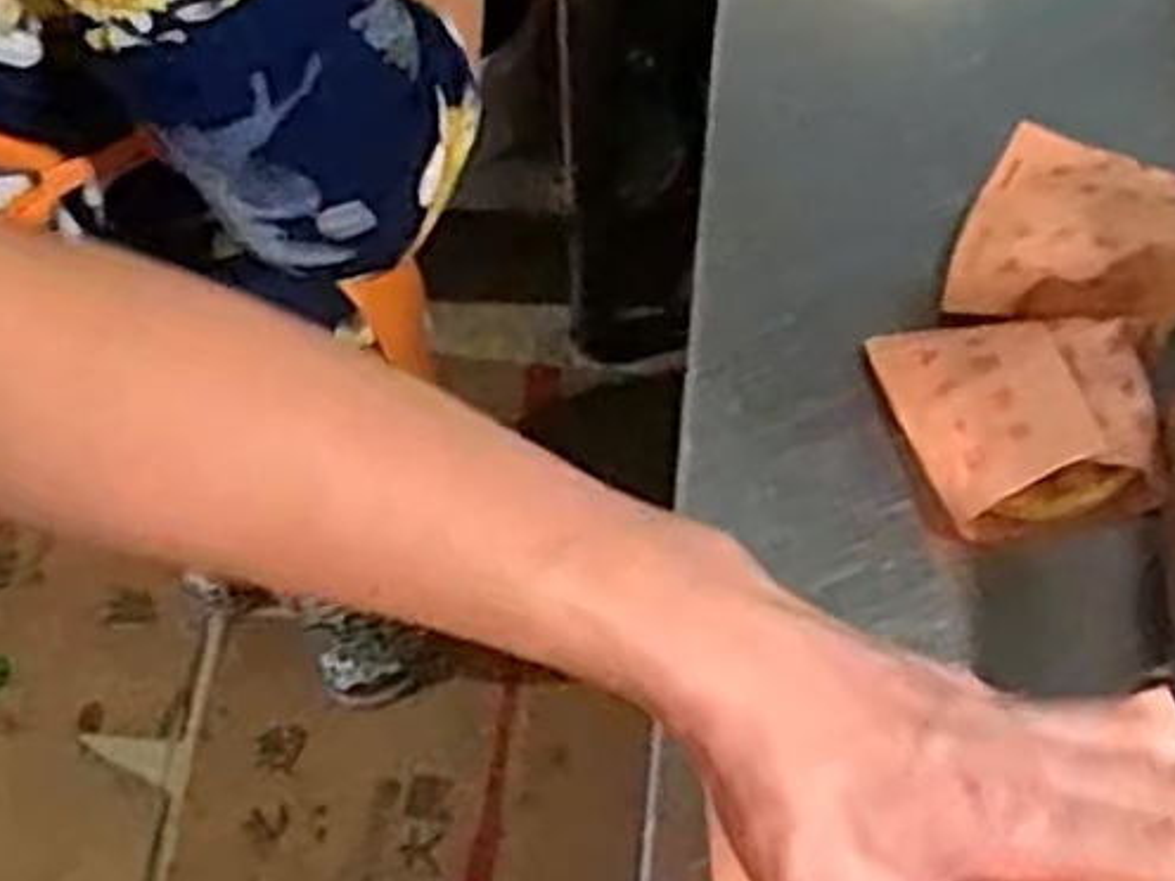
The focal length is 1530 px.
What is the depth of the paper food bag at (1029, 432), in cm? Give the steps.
Endpoints: (883, 407), (1157, 409)
True size: about 12.6 cm
Apparent size = sqrt((1157 - 883)^2 + (409 - 407)^2) = 274 px
Distance = focal length * true size / apparent size = 1530 * 12.6 / 274 = 70.4 cm
